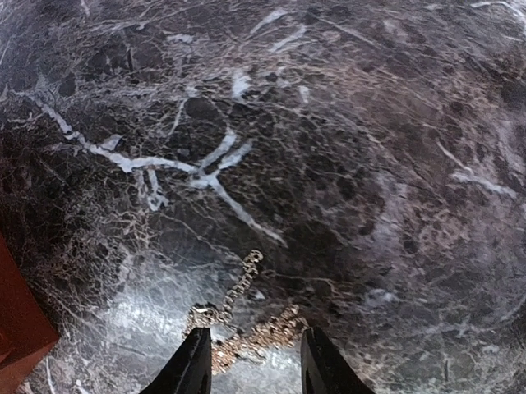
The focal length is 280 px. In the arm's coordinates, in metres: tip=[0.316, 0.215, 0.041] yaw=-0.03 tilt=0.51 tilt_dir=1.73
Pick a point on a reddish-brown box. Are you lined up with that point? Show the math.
Reddish-brown box: at (28, 336)
Spot straight below the gripper: (263, 313)
Offset right in the picture ≈ -0.138 m
Offset up in the picture ≈ -0.029 m
Picture right, in the arm's axes = (cos(yaw), sin(yaw)) = (cos(-0.03), sin(-0.03)) = (1.000, -0.030)
Picture up, in the arm's axes = (-sin(yaw), cos(yaw)) = (0.030, 1.000)
Move = offset right · picture right + offset up · picture up = -0.138 · (1.000, -0.030) + (-0.029) · (0.030, 1.000) = (-0.139, -0.025) m
Goal = tip + move = (0.316, 0.215) + (-0.139, -0.025) = (0.177, 0.190) m
Distance to move = √((-0.139)² + (-0.025)²) = 0.141 m
Lined up (within 0.02 m)? 0.141 ≥ 0.02, so no
